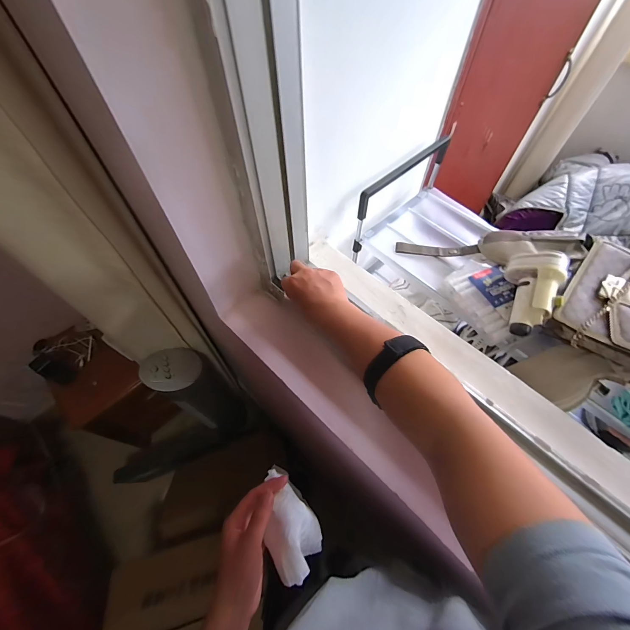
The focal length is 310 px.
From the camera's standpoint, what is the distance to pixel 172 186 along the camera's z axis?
35.0 centimetres

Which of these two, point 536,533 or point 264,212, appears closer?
point 536,533

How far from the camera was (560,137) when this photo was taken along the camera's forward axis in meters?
1.368

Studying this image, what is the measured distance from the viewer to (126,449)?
1311mm

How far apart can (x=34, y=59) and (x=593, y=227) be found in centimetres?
174.0

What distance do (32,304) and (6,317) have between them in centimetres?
9.0

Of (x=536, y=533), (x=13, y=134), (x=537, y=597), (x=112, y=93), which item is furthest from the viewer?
(x=13, y=134)

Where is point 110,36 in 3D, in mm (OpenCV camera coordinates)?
(-162, -221, 242)

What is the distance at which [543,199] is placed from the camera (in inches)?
51.63

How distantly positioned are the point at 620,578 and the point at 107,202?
2.168 feet

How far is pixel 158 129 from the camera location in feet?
1.007

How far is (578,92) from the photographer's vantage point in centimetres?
125.5

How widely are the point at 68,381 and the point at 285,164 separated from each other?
1.070 m

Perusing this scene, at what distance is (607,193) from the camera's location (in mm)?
1245

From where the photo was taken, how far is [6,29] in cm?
30.7

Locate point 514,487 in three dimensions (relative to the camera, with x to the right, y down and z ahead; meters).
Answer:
(0.149, 0.129, 0.229)

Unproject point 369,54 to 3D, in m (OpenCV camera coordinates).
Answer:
(0.092, -0.445, 0.523)

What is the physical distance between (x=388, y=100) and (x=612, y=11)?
1.261 meters

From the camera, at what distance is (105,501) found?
4.016 feet

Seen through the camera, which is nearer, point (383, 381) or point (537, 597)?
point (537, 597)

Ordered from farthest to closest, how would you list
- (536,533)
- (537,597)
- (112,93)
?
(112,93)
(536,533)
(537,597)

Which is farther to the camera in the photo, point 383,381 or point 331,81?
point 331,81

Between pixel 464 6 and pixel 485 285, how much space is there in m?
0.487
